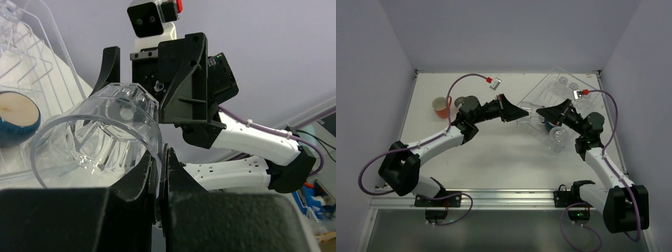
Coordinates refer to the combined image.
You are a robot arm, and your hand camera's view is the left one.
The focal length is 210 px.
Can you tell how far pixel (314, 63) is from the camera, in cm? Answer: about 61.7 cm
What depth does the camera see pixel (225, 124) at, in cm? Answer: about 37.1 cm
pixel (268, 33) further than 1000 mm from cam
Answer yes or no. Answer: no
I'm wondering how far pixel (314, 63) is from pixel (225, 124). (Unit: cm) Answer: about 45.9 cm
